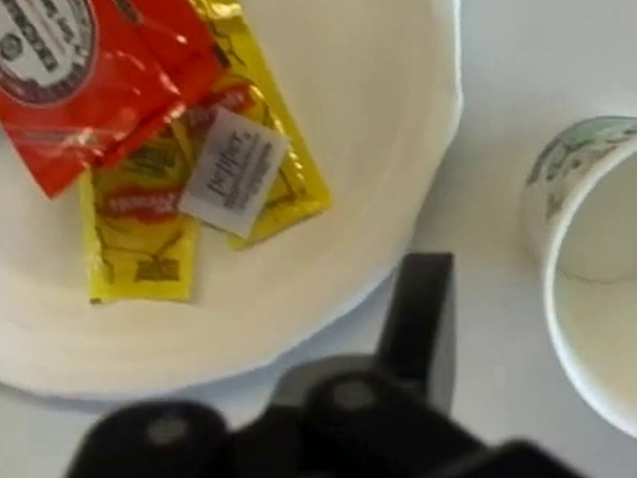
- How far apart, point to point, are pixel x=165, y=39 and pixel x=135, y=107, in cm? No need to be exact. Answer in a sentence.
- That's roughly 2cm.
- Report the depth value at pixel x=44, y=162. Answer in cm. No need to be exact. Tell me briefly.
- Roughly 32cm.
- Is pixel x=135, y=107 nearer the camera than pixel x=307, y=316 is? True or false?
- true
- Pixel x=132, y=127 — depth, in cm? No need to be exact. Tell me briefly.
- Close to 31cm.
